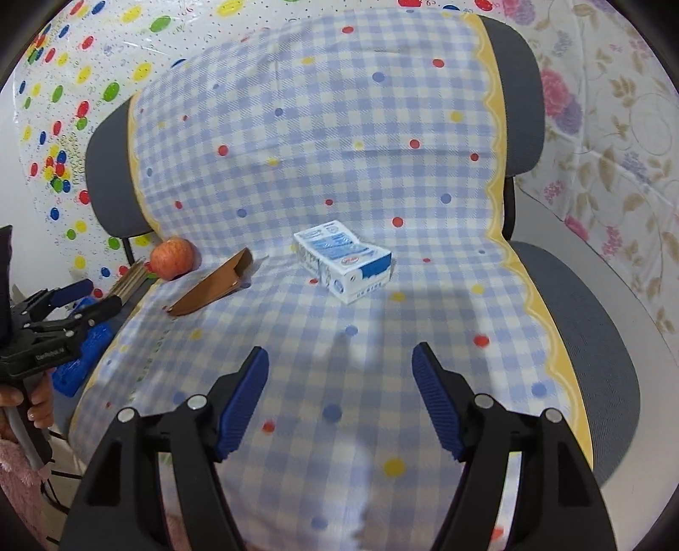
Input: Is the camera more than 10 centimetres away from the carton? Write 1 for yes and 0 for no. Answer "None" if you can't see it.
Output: 1
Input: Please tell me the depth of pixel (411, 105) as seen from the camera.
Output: ~25.7 centimetres
